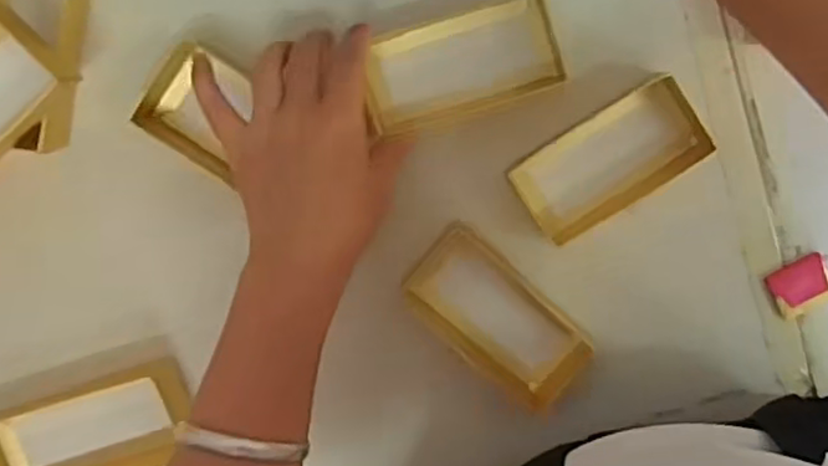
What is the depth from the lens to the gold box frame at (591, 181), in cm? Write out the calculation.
Edges: (527, 213), (693, 108)
Physical span across the line of sight ≈ 11.9 cm
Apparent span = √((693 - 527)² + (213 - 108)²) = 196 px
Focal length ≈ 780 px
Distance from the camera = focal length · physical span / apparent span = 780 · 11.9 / 196 = 47.4 cm
